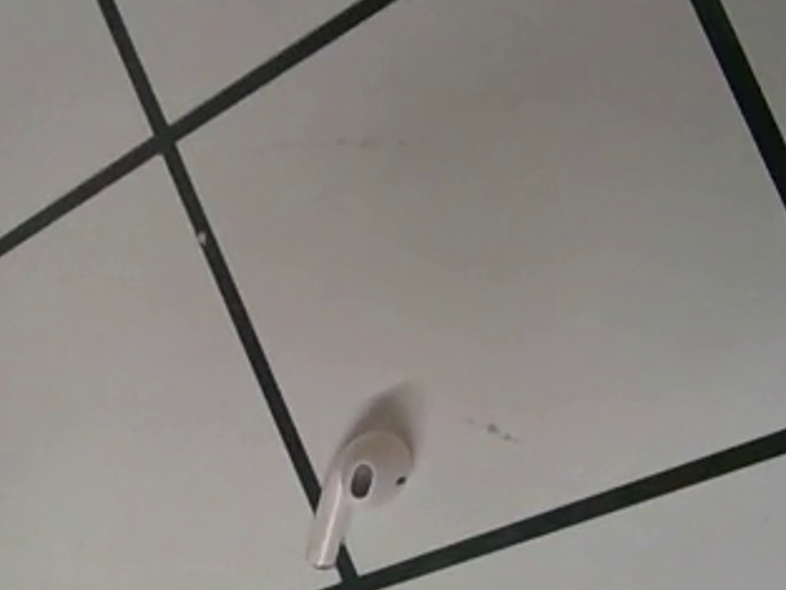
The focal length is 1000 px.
To grab the tile at x=498, y=212 from the side while staying clear of the white earbud at x=365, y=475, approach from its left or right side, camera's view?
Right.
Which of the tile at x=498, y=212 or the white earbud at x=365, y=475 would a right-to-left scan of the image pass over first?
The tile.
Discarding the one that sits lower in the picture, which of the tile at x=498, y=212 or the white earbud at x=365, y=475 is kept?
The tile.
